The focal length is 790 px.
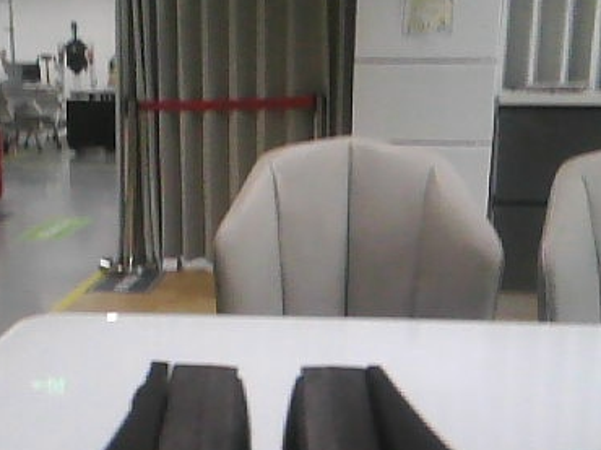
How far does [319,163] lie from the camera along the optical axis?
55.39 inches

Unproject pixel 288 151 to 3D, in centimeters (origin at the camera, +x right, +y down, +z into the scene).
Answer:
(-2.2, -13.0, 141.1)

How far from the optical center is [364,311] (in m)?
1.400

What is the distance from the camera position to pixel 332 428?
0.324 ft

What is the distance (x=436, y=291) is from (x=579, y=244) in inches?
9.35

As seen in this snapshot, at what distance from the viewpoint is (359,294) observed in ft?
4.598

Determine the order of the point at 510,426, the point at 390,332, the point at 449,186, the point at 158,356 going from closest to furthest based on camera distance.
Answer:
1. the point at 510,426
2. the point at 158,356
3. the point at 390,332
4. the point at 449,186

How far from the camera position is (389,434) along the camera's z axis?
0.311 feet

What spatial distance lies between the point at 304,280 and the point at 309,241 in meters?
0.068

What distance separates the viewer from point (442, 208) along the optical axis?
52.91 inches

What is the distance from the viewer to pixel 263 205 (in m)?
1.352

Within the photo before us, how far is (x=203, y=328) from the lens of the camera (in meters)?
0.874

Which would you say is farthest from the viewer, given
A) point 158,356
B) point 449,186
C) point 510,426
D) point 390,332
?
point 449,186

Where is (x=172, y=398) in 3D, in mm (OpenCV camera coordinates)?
(-16, 22, 100)

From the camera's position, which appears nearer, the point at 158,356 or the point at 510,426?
the point at 510,426

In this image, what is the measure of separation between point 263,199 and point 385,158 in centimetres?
23.2

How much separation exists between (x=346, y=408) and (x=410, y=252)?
1279 millimetres

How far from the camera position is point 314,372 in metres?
0.110

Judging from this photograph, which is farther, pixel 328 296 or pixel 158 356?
pixel 328 296

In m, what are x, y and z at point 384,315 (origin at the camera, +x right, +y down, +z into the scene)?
(0.146, 0.159, 1.395)

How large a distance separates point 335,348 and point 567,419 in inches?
9.58

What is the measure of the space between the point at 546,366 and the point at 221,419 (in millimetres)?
761
